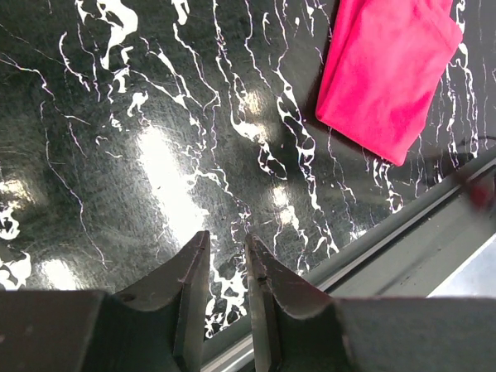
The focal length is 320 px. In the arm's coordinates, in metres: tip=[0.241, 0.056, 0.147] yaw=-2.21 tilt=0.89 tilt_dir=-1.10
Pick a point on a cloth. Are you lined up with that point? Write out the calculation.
Cloth: pixel (392, 50)
Going straight down, the gripper lands at: (150, 210)
Error right in the image ≈ 0.265 m
Error up in the image ≈ 0.170 m
Image right, in the arm's axes = (cos(yaw), sin(yaw)) = (cos(-2.21), sin(-2.21)) = (-0.597, -0.803)
Image up, in the arm's axes = (-sin(yaw), cos(yaw)) = (0.803, -0.597)
Move = error right · image right + error up · image up = 0.265 · (-0.597, -0.803) + 0.170 · (0.803, -0.597) = (-0.022, -0.314) m
Target = tip + move = (0.241, 0.056) + (-0.022, -0.314) = (0.219, -0.258) m
Length of the move = √((-0.022)² + (-0.314)²) = 0.315 m
Lined up (within 0.02 m)? 0.315 ≥ 0.02, so no
